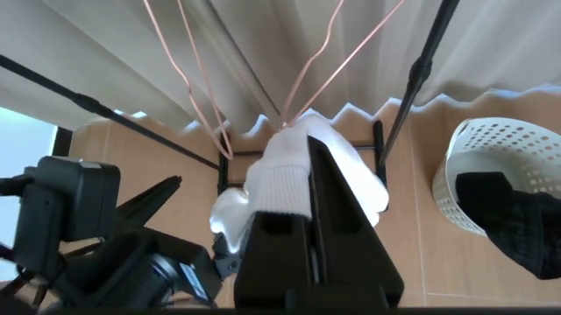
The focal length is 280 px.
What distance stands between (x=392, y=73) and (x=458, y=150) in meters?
0.42

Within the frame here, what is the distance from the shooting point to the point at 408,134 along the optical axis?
4.262 feet

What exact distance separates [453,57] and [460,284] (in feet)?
2.77

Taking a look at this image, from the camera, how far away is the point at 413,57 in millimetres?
962

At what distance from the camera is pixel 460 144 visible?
3.541 feet

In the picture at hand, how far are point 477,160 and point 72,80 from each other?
1643mm

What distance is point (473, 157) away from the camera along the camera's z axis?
1.19 m

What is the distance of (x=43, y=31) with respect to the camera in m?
0.81

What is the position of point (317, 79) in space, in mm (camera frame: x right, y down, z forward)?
(132, -281, 1020)

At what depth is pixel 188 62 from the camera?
0.92 m

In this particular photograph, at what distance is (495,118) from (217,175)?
1176 millimetres

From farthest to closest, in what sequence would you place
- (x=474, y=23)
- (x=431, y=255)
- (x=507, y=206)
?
(x=431, y=255) > (x=507, y=206) > (x=474, y=23)

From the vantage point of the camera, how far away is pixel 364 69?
3.308ft

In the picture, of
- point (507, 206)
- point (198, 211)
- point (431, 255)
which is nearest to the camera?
point (507, 206)

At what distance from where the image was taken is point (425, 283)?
112.6cm

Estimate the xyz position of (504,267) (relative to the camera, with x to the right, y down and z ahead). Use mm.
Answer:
(847, 415, 1081)

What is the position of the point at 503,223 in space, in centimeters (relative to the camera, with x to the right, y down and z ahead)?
(67.4, 19.8, 86.4)

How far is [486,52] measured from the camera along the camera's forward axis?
922mm

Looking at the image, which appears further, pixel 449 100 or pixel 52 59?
pixel 449 100

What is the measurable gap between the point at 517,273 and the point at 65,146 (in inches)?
93.73

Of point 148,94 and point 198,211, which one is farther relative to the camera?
point 198,211

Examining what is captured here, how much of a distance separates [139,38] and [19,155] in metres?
1.23

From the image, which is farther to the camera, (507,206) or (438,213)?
(438,213)
